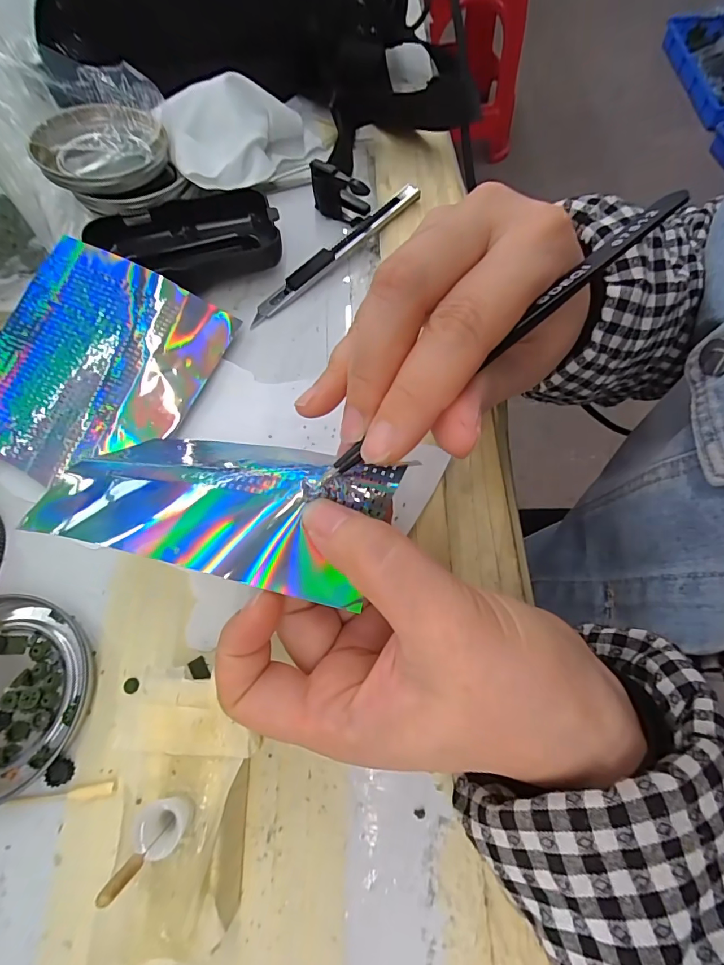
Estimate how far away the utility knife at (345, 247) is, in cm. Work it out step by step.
Edges: (253, 318), (417, 186)
Actual size parallel to the image plane ≈ 12.8 cm
Apparent size = √((417 - 253)² + (318 - 186)²) = 211 px
Focal length ≈ 440 px
Distance from the camera = focal length · actual size / apparent size = 440 · 12.8 / 211 = 26.7 cm
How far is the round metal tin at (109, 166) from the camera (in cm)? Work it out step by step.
Edges: (29, 156), (170, 156)
Actual size parallel to the image plane ≈ 8.7 cm
Apparent size = 170 - 29 = 141 px
Distance from the camera = focal length · actual size / apparent size = 440 · 8.7 / 141 = 27.1 cm
